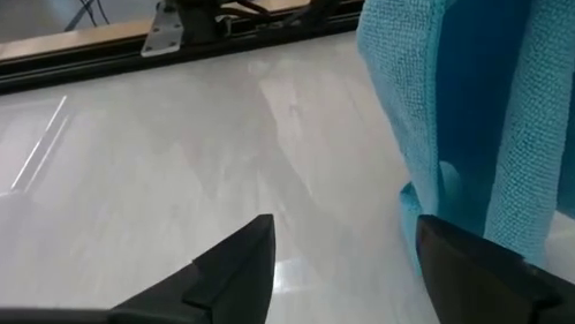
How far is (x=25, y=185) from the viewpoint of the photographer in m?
0.376

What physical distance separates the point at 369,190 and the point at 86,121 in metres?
0.332

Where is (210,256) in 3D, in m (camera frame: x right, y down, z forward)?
(-0.016, 0.020, 0.081)

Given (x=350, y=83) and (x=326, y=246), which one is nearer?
(x=326, y=246)

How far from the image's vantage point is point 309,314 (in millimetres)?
234

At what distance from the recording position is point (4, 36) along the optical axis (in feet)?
10.236

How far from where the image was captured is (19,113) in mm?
476

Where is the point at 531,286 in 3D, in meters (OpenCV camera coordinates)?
(0.042, 0.022, 0.061)

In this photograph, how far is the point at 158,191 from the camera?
337 millimetres

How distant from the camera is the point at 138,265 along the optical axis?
28.5cm

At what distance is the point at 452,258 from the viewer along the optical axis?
0.083 m

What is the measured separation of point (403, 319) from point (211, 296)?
0.626 feet

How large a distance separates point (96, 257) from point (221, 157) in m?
0.131

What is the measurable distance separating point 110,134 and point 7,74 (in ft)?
0.823

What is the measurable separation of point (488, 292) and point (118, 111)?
0.447m

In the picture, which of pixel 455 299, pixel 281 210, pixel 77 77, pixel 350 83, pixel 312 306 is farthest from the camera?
pixel 77 77

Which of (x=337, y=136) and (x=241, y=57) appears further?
(x=241, y=57)

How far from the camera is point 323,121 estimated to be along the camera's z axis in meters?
0.365

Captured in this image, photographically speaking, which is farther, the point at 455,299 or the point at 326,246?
the point at 326,246

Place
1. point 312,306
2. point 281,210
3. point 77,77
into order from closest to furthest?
point 312,306 < point 281,210 < point 77,77

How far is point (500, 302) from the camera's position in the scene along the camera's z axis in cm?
6.5

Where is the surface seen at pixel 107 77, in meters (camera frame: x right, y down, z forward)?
(-0.232, -0.109, 0.503)
